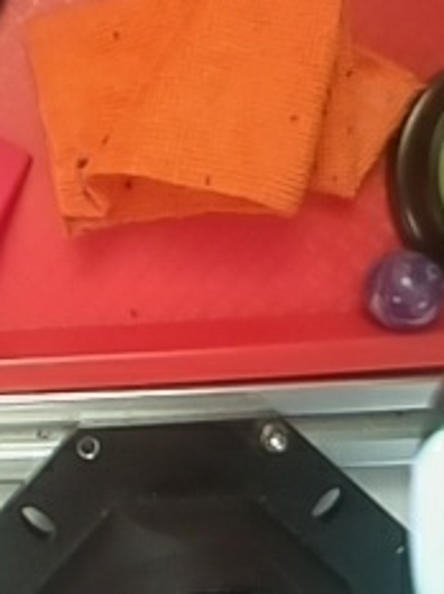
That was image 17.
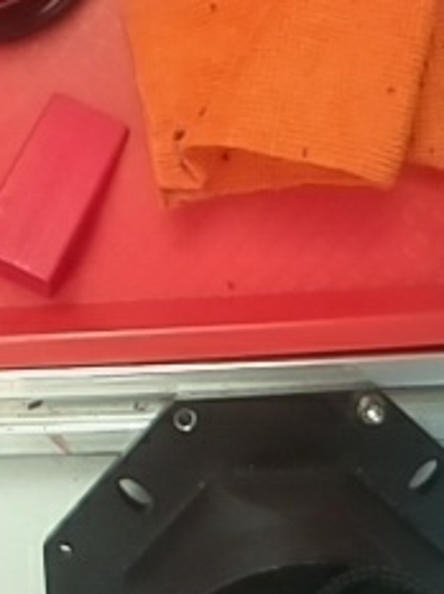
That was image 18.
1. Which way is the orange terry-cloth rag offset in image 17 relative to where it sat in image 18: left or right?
left
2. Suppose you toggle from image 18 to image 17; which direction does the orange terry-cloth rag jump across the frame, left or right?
left
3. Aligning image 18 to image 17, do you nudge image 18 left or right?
left
